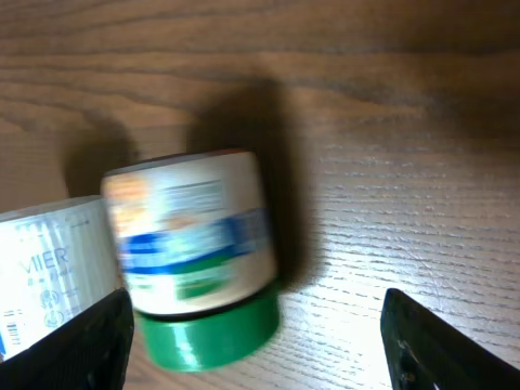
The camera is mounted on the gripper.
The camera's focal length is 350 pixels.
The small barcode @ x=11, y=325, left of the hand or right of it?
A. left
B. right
A
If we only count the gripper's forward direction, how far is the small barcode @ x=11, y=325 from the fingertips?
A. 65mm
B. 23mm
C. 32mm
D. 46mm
A
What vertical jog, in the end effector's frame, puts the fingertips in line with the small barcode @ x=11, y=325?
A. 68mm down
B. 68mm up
A
